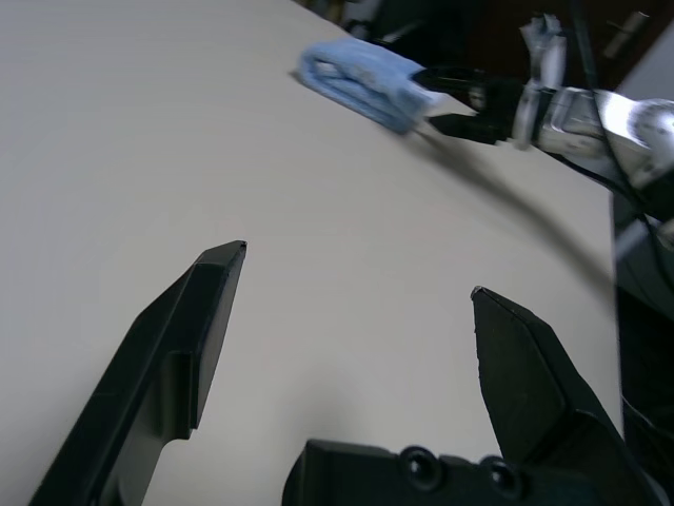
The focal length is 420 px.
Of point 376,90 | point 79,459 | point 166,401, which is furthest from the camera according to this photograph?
point 376,90

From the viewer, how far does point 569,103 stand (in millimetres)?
372

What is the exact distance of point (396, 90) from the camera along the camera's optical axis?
1.445 ft

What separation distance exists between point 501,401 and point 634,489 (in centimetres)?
3.5

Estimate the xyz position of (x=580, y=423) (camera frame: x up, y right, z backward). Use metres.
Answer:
(-0.032, 0.046, -0.078)

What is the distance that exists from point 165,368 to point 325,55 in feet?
1.475

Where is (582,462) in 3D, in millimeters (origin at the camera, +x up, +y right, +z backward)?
(-39, 46, -78)

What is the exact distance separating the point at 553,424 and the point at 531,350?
0.65 inches

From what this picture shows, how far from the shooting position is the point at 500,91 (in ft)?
1.305

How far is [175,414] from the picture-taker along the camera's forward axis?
0.269ft

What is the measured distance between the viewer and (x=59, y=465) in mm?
56

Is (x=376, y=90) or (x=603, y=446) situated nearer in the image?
(x=603, y=446)

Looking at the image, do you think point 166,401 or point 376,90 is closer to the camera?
point 166,401

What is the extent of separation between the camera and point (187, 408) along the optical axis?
0.269 ft

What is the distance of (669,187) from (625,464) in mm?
360

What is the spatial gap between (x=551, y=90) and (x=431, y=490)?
0.415 metres

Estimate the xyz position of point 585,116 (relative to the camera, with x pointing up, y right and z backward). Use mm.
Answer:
(123, 219, -365)

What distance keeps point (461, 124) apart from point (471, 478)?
1.392 ft

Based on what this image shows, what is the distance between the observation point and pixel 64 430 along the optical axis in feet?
0.542

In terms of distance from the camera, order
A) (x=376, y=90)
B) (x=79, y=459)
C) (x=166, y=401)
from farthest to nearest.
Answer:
(x=376, y=90)
(x=166, y=401)
(x=79, y=459)

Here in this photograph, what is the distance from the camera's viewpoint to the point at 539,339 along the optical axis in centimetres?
9.3

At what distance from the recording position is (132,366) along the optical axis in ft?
0.233
